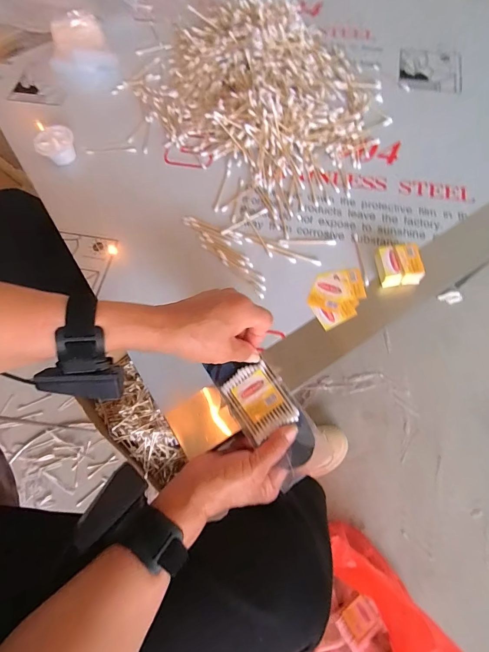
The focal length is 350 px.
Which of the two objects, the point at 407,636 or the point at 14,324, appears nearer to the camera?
the point at 14,324

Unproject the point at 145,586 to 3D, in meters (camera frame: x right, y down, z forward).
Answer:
(-0.075, 0.197, 0.263)

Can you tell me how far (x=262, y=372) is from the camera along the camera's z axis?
1.251ft

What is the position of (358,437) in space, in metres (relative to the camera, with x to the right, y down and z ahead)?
(0.260, 0.253, 0.788)

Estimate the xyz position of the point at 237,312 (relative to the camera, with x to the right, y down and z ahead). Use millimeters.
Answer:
(-6, -12, 313)

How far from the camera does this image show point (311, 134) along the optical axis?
48.3 centimetres

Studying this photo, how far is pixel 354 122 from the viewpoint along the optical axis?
493 mm

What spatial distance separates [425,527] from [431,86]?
81.8 cm

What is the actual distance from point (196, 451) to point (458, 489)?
68.5cm

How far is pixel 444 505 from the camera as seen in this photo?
73.9 cm

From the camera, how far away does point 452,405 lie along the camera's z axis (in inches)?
33.13

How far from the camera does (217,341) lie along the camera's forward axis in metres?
0.311

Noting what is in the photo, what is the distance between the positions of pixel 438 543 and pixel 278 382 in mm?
631

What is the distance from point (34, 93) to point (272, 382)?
1.967 feet

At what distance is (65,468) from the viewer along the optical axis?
77.4 cm

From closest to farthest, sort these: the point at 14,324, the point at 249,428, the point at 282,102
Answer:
the point at 14,324
the point at 249,428
the point at 282,102

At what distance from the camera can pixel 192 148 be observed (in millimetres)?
502

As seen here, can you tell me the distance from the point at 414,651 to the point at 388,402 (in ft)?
1.654

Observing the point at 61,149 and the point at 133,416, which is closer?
the point at 61,149

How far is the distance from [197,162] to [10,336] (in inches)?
14.01

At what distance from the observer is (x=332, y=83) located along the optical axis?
52.7 cm

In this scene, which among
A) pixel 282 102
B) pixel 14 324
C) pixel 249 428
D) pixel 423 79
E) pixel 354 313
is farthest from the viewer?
pixel 423 79
